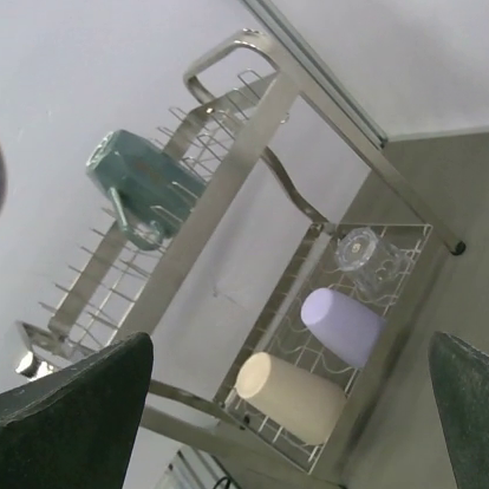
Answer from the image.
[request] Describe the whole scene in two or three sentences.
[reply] A two-tier metal dish rack stands on a grey surface in front of a pale wall, seen at a steep tilt. A teal mug rests on the upper tier, while a beige cup, a lavender cup and a clear glass lie on the lower tier. Dark gripper fingers show at the bottom corners.
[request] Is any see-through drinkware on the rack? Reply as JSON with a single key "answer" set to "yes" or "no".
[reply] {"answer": "yes"}
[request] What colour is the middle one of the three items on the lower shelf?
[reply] Pale lavender
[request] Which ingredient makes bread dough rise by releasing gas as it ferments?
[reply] Yeast makes bread dough rise by releasing carbon dioxide.
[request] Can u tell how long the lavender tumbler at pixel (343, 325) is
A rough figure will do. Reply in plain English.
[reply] I'd say 11 cm.
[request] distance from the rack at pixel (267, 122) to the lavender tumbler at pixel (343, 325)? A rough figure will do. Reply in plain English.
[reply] Looks like 25 cm.
